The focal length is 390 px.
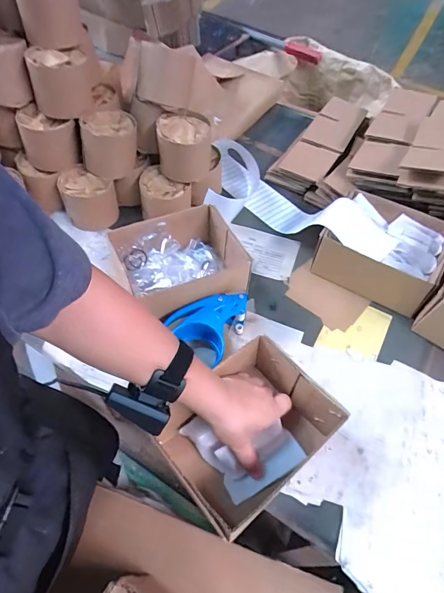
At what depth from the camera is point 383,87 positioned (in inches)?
46.08

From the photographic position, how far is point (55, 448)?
0.411m

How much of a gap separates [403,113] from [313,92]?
680 mm

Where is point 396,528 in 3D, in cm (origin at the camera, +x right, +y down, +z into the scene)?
(20.5, 27.3, 45.4)

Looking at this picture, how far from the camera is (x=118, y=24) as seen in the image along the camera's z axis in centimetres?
101.1

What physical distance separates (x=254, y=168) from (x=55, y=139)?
1.284ft

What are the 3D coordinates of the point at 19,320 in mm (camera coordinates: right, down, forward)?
(-158, 19, 302)

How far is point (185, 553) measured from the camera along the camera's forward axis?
0.641m

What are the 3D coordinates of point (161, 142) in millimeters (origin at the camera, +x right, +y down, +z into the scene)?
(-100, -256, 640)

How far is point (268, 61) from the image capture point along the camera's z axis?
1277mm

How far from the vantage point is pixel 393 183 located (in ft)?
2.257

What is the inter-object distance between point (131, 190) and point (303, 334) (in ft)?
1.336

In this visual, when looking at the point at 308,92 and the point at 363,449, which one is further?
the point at 308,92

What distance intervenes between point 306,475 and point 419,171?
51.0 cm

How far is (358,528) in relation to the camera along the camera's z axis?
0.449 m

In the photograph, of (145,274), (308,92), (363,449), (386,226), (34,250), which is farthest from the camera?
(308,92)

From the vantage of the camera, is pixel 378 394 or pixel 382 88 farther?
pixel 382 88

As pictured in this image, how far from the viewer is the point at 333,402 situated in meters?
0.443

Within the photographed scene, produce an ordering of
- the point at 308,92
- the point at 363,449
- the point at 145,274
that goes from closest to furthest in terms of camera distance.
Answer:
the point at 363,449 < the point at 145,274 < the point at 308,92

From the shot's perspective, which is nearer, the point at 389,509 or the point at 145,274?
the point at 389,509

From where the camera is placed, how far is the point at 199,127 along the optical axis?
65.2cm

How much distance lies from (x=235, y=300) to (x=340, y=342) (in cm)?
18.3

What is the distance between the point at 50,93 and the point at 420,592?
83.7 centimetres
